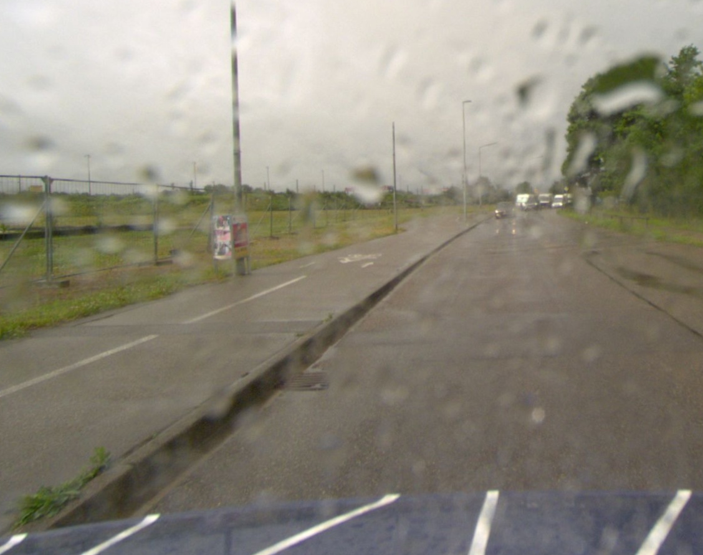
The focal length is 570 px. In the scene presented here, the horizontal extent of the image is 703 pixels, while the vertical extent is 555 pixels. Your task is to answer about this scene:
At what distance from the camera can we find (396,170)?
27986 mm

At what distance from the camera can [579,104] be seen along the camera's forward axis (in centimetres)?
4938

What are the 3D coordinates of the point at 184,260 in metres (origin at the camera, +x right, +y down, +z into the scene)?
(-4.52, -0.59, 18.31)

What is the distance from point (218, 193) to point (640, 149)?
2958 centimetres

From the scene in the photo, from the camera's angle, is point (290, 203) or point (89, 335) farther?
point (290, 203)

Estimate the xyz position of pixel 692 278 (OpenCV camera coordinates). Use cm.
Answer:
(655, 11, 980)

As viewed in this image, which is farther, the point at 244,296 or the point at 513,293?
the point at 244,296

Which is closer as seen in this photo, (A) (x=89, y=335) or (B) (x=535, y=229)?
(A) (x=89, y=335)

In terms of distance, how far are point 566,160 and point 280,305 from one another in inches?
2231

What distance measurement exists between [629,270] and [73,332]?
9875 mm

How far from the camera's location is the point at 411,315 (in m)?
8.50

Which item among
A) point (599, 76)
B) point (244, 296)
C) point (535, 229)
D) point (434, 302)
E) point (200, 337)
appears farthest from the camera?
point (599, 76)

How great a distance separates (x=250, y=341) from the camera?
277 inches

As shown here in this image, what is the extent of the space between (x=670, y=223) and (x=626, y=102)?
26.0 m

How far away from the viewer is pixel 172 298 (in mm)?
10492

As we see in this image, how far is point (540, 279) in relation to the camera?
35.9ft

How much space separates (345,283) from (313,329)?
400 centimetres

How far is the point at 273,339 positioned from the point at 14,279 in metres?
10.9

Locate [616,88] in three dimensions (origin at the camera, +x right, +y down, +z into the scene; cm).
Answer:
(2402, -1711, 4631)

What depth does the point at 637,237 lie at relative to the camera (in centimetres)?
1965

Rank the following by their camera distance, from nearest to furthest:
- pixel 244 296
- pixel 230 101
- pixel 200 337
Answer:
1. pixel 200 337
2. pixel 244 296
3. pixel 230 101

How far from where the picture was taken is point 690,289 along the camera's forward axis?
8.81 metres

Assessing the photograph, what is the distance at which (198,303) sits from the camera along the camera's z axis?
34.0ft
